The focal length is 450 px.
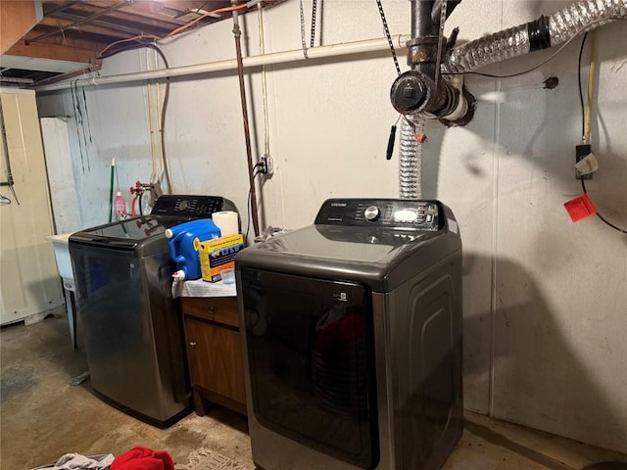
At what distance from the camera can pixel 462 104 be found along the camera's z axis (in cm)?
186

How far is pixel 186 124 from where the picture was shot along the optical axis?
295cm

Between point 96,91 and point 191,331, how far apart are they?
222cm

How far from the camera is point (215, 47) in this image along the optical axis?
2.69 m

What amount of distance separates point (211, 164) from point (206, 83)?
50 centimetres

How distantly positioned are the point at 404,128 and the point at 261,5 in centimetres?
116

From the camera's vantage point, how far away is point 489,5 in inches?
72.1

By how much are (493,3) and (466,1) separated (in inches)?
4.3

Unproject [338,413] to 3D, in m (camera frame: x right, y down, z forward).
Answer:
(0.09, 0.61, 1.53)

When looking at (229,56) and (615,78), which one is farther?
(229,56)

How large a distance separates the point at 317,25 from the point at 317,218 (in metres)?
1.01

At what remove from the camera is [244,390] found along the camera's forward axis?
7.00 ft

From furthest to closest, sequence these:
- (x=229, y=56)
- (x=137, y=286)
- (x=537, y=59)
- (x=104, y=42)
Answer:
(x=104, y=42), (x=229, y=56), (x=137, y=286), (x=537, y=59)

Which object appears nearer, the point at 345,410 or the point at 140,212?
the point at 345,410

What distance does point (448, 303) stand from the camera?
1789mm

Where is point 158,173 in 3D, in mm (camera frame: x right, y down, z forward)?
(-1106, -436, 3188)

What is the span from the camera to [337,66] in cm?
227

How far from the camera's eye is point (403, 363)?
147 centimetres

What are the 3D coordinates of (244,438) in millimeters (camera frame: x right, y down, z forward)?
(-334, 982, 2162)

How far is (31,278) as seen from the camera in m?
3.65

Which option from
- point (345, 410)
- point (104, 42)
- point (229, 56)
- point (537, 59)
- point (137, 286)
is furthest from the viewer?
point (104, 42)

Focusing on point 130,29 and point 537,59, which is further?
point 130,29

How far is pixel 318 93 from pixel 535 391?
1.78 metres
